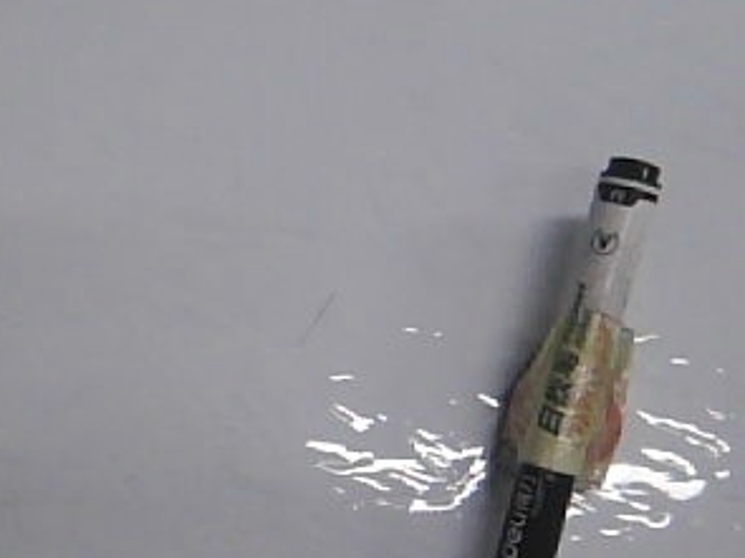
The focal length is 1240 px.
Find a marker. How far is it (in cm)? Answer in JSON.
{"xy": [564, 417], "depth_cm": 30.6}
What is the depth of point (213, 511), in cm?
32.8
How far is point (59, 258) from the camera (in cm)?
32.9
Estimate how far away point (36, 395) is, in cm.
32.7
